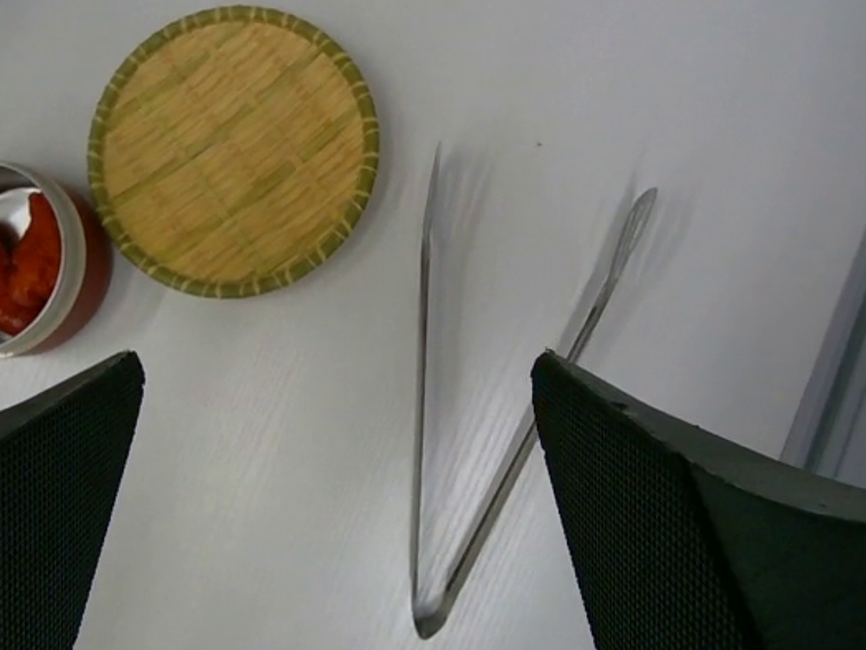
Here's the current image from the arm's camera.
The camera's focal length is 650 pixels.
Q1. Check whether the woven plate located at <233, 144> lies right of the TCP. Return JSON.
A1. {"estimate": false}

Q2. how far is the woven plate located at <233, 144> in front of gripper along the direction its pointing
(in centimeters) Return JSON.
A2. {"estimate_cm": 24.2}

